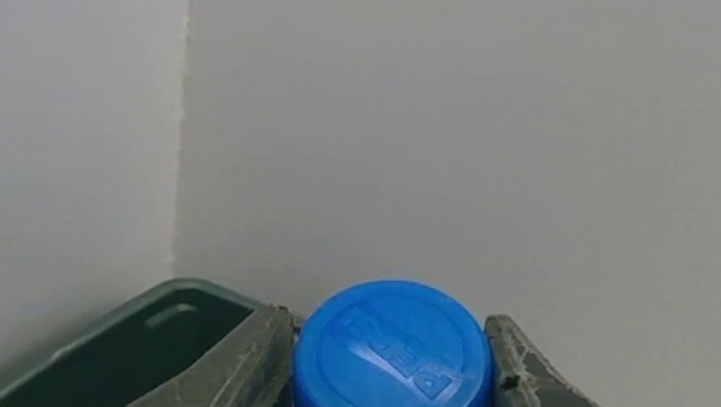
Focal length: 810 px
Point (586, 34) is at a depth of 42.4 centimetres.
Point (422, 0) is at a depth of 45.7 centimetres.
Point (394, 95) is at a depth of 48.4 centimetres.
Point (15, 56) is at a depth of 41.1 centimetres.
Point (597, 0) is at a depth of 41.6 centimetres.
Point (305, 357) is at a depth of 11.6 centimetres.
